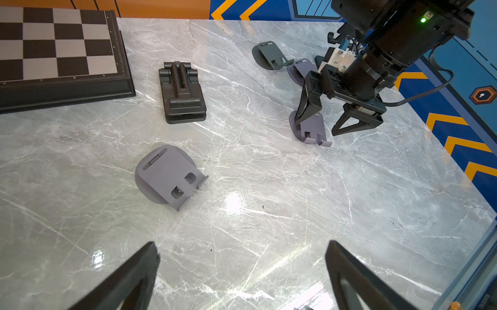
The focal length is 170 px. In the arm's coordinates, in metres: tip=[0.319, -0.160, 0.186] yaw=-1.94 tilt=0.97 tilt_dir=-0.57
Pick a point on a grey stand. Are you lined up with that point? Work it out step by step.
Grey stand: pixel (168, 176)
Spot straight below the gripper: (209, 249)
Gap right in the picture ≈ -0.066 m
Gap up in the picture ≈ 0.086 m
Picture right, in the arm's axes = (cos(yaw), sin(yaw)) = (cos(-1.94), sin(-1.94)) = (-0.361, -0.933)
Picture up, in the arm's axes = (-sin(yaw), cos(yaw)) = (0.933, -0.361)
Move = gap right × picture right + gap up × picture up = -0.066 × (-0.361, -0.933) + 0.086 × (0.933, -0.361) = (0.104, 0.031) m
New position = tip + move = (0.319, -0.160) + (0.104, 0.031) = (0.423, -0.129) m
Length of the move = √(0.104² + 0.031²) = 0.109 m
Lined up (within 0.02 m)? 0.109 ≥ 0.02, so no
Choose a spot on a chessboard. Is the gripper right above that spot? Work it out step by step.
Chessboard: pixel (63, 53)
Spot straight below the gripper: (209, 249)
Gap right in the picture ≈ -0.238 m
Gap up in the picture ≈ 0.243 m
Picture right, in the arm's axes = (cos(yaw), sin(yaw)) = (cos(-1.94), sin(-1.94)) = (-0.361, -0.933)
Picture up, in the arm's axes = (-sin(yaw), cos(yaw)) = (0.933, -0.361)
Move = gap right × picture right + gap up × picture up = -0.238 × (-0.361, -0.933) + 0.243 × (0.933, -0.361) = (0.313, 0.134) m
New position = tip + move = (0.319, -0.160) + (0.313, 0.134) = (0.632, -0.026) m
Length of the move = √(0.313² + 0.134²) = 0.340 m
Lined up (within 0.02 m)? 0.340 ≥ 0.02, so no
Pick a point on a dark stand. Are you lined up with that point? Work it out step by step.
Dark stand: pixel (185, 109)
Spot straight below the gripper: (209, 249)
Gap right in the picture ≈ -0.058 m
Gap up in the picture ≈ 0.195 m
Picture right, in the arm's axes = (cos(yaw), sin(yaw)) = (cos(-1.94), sin(-1.94)) = (-0.361, -0.933)
Picture up, in the arm's axes = (-sin(yaw), cos(yaw)) = (0.933, -0.361)
Move = gap right × picture right + gap up × picture up = -0.058 × (-0.361, -0.933) + 0.195 × (0.933, -0.361) = (0.203, -0.016) m
New position = tip + move = (0.319, -0.160) + (0.203, -0.016) = (0.522, -0.176) m
Length of the move = √(0.203² + (-0.016)²) = 0.204 m
Lined up (within 0.02 m)? 0.204 ≥ 0.02, so no
